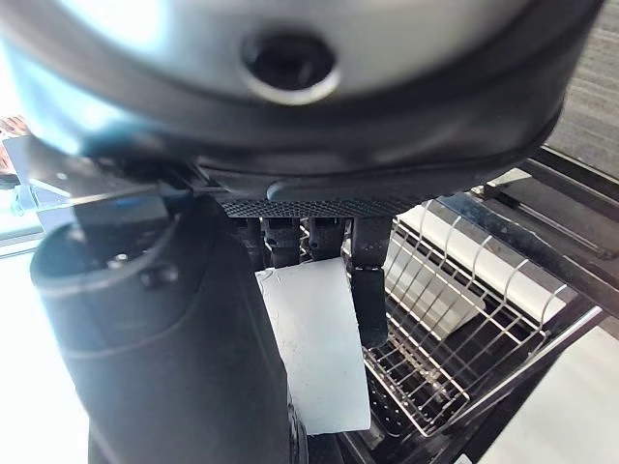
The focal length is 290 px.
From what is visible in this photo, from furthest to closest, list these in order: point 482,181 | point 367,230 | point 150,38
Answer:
point 367,230, point 482,181, point 150,38

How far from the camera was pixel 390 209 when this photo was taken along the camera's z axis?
0.08m

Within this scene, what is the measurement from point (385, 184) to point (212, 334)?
1.79 inches

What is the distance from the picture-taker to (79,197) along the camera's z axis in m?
0.05

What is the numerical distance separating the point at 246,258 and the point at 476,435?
435 millimetres

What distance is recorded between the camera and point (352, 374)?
10.7cm

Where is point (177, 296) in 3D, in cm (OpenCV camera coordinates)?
(-2.2, 0.9, 4.9)

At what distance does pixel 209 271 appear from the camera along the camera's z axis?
5.4cm

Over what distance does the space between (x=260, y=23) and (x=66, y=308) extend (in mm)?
49

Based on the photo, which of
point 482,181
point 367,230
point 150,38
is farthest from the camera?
point 367,230

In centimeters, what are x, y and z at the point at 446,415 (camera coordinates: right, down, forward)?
(18.8, 23.5, 39.9)

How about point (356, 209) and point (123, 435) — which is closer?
point (123, 435)

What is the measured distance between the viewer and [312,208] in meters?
0.08

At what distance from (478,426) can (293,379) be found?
0.38 m

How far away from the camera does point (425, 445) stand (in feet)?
1.21

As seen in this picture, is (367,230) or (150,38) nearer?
(150,38)

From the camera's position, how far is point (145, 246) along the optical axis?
48 millimetres

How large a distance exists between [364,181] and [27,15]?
0.184 feet

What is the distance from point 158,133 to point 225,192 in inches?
0.67

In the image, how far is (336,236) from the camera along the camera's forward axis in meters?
0.13

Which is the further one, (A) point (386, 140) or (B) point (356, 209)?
(B) point (356, 209)

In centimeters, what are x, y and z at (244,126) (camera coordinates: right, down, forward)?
(-1.0, -1.9, 4.7)

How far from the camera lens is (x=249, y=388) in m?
0.06
